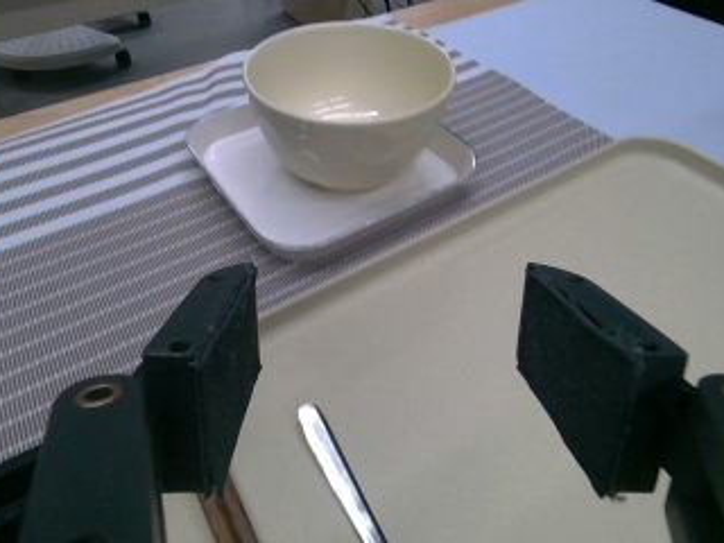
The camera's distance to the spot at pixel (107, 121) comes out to 0.36 meters.
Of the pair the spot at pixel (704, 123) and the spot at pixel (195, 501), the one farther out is the spot at pixel (704, 123).
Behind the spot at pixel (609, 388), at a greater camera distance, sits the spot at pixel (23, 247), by 0.19 meters.
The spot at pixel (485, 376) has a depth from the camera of 0.22 meters.
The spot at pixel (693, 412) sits 0.07 meters from the camera.
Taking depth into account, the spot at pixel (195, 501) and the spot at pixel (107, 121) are 0.30 meters apart.
